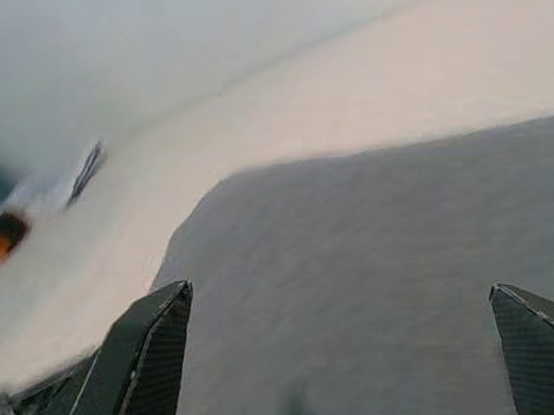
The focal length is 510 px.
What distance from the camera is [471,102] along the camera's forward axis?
42.0 centimetres

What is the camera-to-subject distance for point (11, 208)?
1.033 metres

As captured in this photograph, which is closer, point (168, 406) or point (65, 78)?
point (168, 406)

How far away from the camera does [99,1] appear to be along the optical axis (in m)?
0.875

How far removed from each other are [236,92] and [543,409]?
82.6cm

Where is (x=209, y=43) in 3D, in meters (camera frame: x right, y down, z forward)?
(-0.112, -0.277, 0.881)

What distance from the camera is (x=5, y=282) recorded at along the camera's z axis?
77.6cm

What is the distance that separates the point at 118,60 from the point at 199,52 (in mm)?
150

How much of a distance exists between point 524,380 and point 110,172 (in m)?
0.868

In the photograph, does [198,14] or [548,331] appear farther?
[198,14]

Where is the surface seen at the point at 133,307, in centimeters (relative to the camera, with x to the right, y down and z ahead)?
(-2.7, 1.9, 9.5)

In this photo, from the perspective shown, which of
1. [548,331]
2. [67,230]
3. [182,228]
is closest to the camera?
[548,331]

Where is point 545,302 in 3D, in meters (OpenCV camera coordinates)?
(0.052, 0.018, 0.095)

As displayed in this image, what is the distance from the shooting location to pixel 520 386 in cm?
9.4

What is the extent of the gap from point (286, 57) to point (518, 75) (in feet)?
1.674

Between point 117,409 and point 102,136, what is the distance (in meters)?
1.017

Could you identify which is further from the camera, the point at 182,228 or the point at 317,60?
the point at 317,60

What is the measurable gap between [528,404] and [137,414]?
6.9 cm

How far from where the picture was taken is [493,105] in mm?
393

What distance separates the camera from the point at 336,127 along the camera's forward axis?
1.752 feet

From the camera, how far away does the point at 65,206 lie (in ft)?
3.034

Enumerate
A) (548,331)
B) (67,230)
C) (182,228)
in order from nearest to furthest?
(548,331)
(182,228)
(67,230)

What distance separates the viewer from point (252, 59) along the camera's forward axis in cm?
88.4
